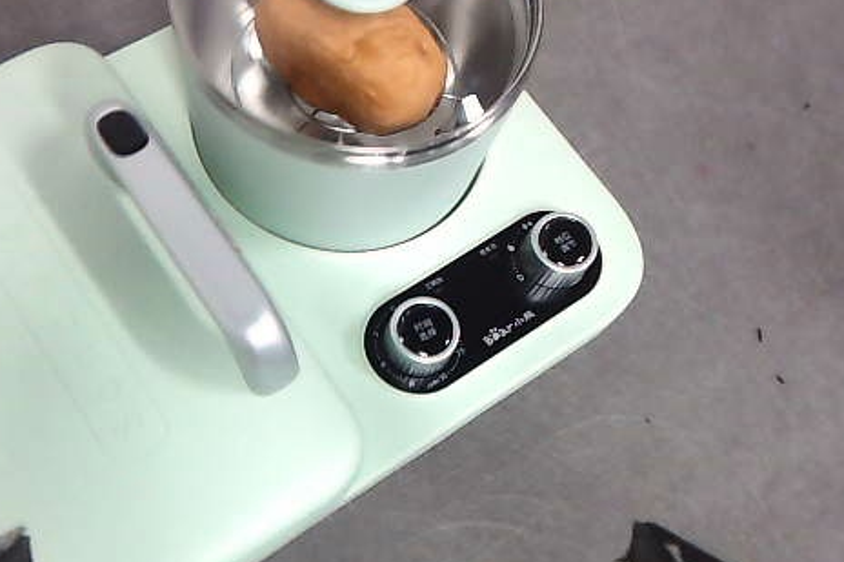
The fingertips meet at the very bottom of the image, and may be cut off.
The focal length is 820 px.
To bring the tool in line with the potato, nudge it right.
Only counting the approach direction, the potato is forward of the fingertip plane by 26.7 centimetres.
